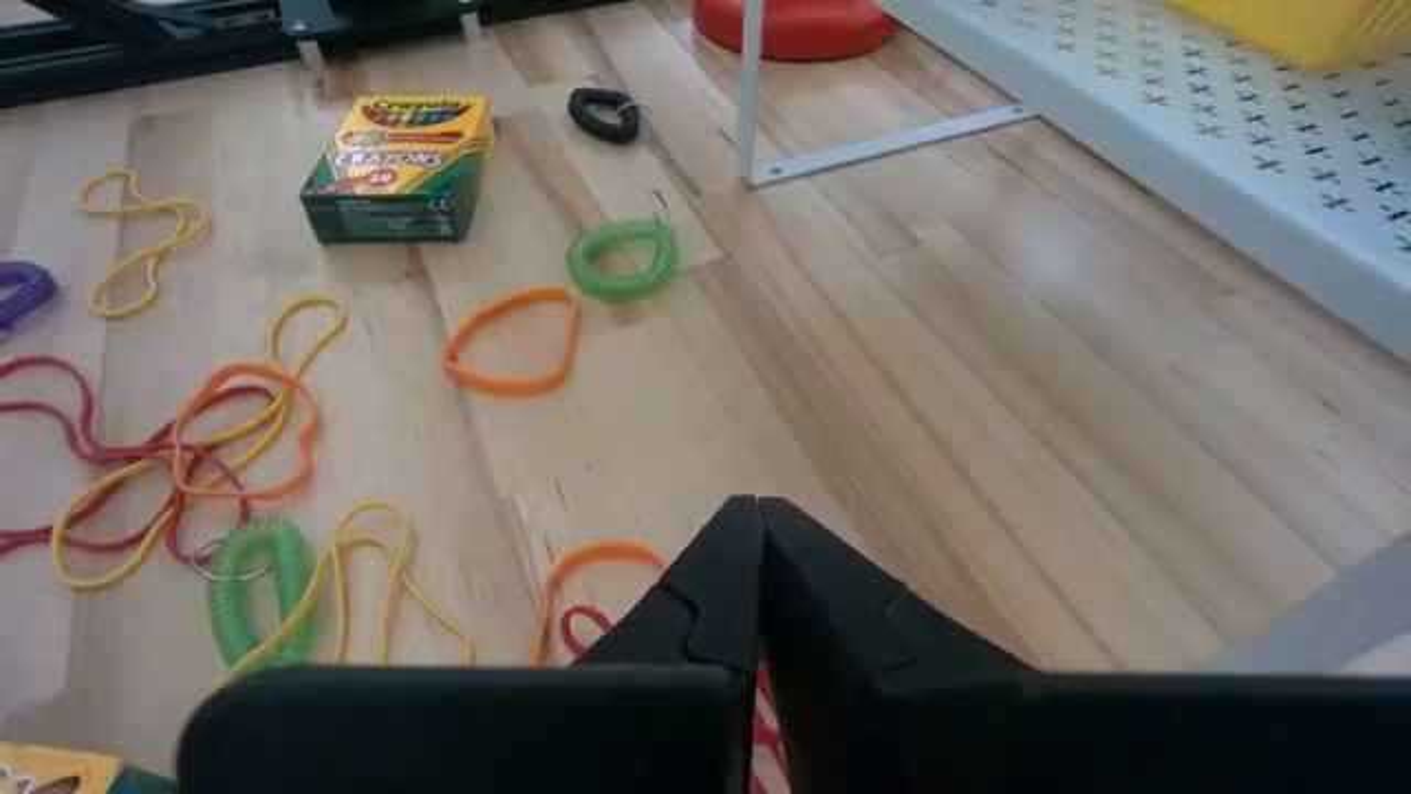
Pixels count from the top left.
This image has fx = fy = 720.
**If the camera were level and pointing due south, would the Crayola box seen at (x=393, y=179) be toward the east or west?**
east

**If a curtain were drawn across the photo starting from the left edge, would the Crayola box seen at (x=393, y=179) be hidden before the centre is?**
yes

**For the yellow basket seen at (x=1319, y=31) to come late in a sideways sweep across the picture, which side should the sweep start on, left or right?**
left

